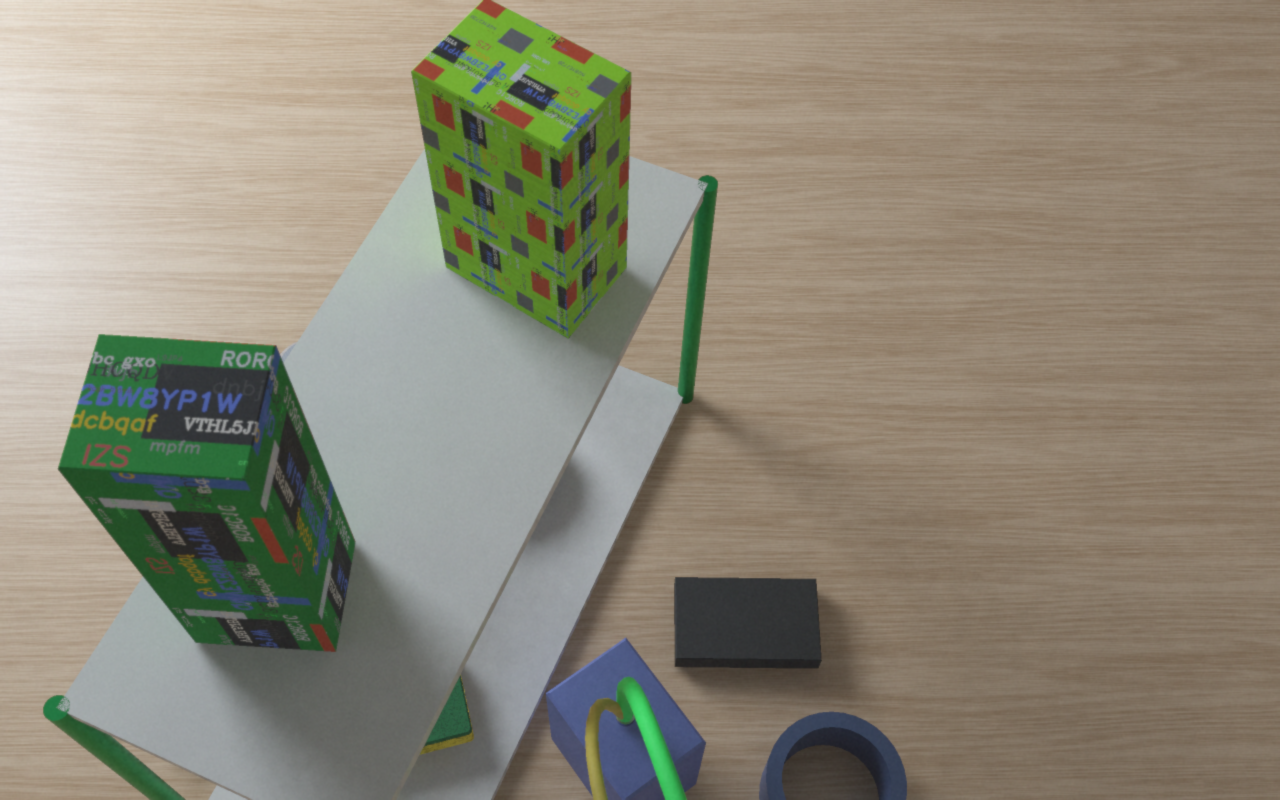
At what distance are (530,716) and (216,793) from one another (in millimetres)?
228

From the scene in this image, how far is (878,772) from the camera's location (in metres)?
0.964

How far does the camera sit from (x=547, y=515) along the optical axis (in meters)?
1.067

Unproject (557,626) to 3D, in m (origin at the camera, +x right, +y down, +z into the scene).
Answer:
(-0.063, 0.172, 1.022)

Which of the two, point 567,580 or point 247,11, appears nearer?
point 567,580

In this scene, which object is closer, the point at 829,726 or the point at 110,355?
the point at 110,355

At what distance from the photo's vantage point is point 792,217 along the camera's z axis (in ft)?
4.038

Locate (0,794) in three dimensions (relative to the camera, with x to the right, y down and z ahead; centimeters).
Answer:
(-45.8, 28.2, 96.1)

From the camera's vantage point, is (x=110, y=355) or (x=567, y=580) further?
(x=567, y=580)

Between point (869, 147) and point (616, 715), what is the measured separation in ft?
2.126

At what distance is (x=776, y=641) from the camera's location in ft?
3.312

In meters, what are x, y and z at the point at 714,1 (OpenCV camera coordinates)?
(0.076, -0.405, 1.363)

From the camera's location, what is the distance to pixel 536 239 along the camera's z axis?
2.468ft

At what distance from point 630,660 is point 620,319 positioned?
0.771 feet

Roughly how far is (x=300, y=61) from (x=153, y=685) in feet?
2.532

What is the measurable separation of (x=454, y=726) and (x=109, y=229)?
57.4 centimetres

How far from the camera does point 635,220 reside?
87.0cm

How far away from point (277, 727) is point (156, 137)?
2.443 feet

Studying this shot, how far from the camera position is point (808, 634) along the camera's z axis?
101.3 cm

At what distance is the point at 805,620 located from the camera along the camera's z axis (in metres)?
1.018

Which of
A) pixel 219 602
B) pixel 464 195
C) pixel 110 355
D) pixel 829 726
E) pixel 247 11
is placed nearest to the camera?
pixel 110 355

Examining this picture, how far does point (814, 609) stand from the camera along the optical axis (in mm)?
1023

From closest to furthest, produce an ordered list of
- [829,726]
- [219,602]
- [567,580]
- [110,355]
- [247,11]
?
[110,355]
[219,602]
[829,726]
[567,580]
[247,11]
